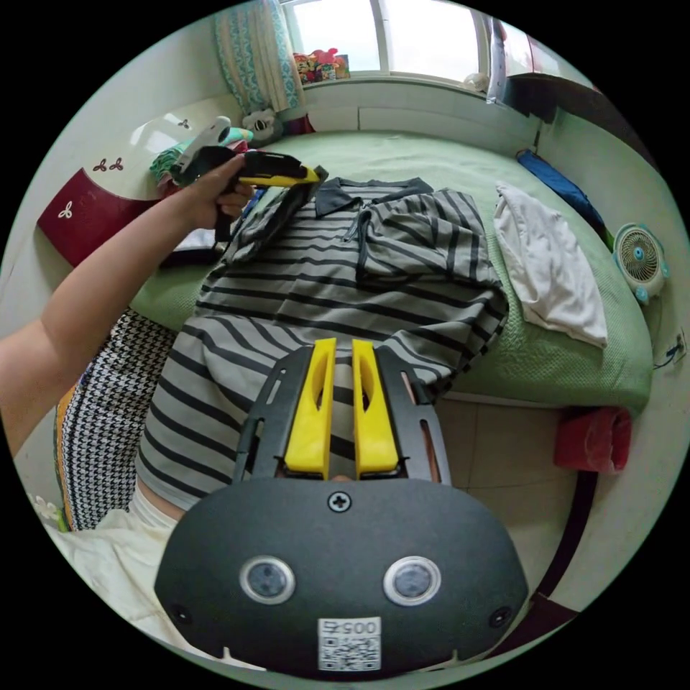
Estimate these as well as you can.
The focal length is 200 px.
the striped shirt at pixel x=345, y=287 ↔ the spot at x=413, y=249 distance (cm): 11
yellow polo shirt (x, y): Not in view
